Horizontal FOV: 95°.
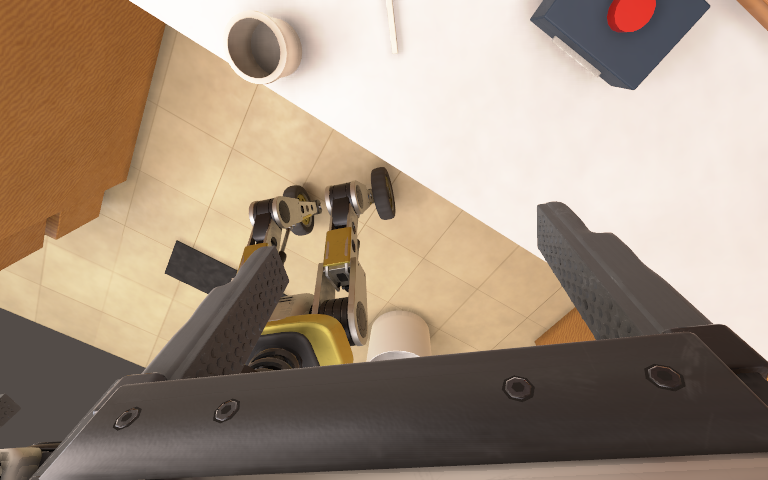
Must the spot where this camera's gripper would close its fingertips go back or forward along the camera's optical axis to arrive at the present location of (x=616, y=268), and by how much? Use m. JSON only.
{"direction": "back", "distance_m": 0.058}

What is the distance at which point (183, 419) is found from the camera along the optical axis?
0.063 meters

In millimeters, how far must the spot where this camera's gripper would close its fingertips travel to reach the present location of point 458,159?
391

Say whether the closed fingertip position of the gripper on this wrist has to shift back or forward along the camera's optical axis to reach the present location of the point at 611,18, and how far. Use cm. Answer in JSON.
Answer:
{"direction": "forward", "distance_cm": 19.0}

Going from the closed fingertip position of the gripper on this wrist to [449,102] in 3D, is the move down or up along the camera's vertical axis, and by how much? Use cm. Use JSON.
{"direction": "up", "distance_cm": 18.8}

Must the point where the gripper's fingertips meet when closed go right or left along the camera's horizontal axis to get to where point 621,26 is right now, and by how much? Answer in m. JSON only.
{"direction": "right", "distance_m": 0.222}

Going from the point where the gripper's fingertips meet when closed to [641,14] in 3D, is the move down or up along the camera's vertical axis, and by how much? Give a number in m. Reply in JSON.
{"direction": "up", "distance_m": 0.217}

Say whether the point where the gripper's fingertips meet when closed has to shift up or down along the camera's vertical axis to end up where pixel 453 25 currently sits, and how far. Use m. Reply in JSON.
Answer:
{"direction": "up", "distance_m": 0.266}

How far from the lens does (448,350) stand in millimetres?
1935

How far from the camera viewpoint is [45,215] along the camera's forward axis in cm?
120.2

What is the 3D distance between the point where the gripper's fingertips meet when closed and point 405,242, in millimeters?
1474

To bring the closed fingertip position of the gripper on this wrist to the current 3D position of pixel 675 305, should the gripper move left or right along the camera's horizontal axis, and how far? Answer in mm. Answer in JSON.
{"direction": "right", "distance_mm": 58}

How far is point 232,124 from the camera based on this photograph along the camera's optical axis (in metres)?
1.412

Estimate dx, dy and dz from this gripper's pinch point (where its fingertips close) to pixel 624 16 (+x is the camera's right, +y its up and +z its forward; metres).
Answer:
(0.222, 0.216, 0.183)

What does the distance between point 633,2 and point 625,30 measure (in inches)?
0.89

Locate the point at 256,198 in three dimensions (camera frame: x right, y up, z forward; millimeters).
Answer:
(-567, 185, 1563)

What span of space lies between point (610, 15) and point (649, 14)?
0.108 feet

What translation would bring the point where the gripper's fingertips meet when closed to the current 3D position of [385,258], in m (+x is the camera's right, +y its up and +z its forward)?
(-0.001, -0.086, 1.520)

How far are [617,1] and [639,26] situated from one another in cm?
3.2

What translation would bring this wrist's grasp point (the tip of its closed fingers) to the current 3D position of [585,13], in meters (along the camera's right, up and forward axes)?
(0.192, 0.227, 0.196)
